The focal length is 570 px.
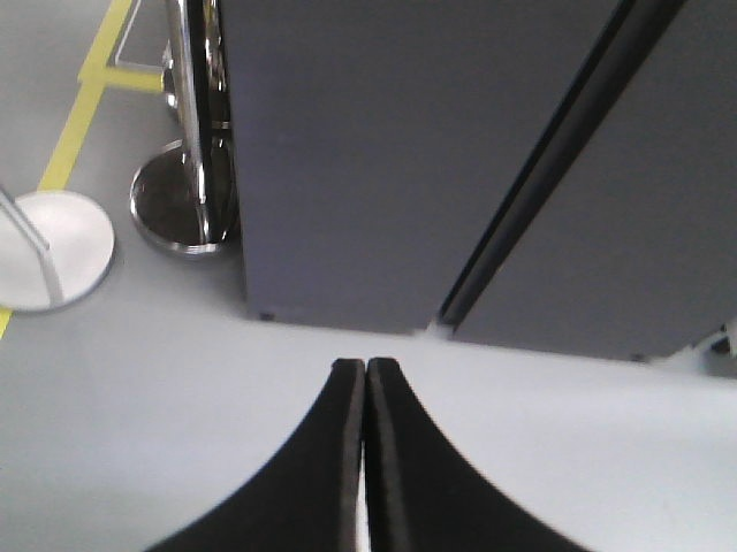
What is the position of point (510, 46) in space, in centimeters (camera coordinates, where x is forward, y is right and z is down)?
(58.5, 14.8, -22.0)

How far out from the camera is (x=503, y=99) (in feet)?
2.110

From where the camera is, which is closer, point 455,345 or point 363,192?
point 363,192

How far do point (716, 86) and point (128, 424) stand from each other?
1051 millimetres

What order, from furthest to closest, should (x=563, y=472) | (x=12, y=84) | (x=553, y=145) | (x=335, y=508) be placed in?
(x=12, y=84), (x=563, y=472), (x=553, y=145), (x=335, y=508)

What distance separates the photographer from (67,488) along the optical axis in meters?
0.991

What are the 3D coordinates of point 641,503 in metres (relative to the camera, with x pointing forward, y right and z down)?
(1.101, 0.531, 0.471)

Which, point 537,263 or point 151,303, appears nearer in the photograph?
point 537,263

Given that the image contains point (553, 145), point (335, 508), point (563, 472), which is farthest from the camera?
point (563, 472)

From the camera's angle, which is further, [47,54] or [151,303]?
[47,54]

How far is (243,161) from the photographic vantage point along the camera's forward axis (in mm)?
746

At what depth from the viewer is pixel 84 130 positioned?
137.3 cm

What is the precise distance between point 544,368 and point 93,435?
896 millimetres

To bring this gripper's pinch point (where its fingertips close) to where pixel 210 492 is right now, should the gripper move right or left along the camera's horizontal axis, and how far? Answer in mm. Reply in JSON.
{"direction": "left", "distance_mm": 275}

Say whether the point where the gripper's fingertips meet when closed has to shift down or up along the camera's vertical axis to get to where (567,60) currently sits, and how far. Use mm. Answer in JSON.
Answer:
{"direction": "up", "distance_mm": 240}

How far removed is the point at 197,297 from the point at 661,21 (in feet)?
3.145

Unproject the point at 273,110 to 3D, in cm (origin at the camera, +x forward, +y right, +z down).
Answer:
(66.5, -10.9, -17.5)

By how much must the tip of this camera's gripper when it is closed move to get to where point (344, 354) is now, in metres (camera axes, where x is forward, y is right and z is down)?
(1.046, -0.045, 0.167)

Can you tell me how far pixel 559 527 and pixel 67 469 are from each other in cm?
89.8

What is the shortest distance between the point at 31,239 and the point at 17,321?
0.166 metres

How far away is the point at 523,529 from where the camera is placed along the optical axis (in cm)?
6.3

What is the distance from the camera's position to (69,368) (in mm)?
1097

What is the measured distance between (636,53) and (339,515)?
655mm

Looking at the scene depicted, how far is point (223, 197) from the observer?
1.267 meters

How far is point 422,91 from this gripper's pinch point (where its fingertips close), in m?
0.563

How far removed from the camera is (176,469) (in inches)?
40.24

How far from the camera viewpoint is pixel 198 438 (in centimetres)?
105.3
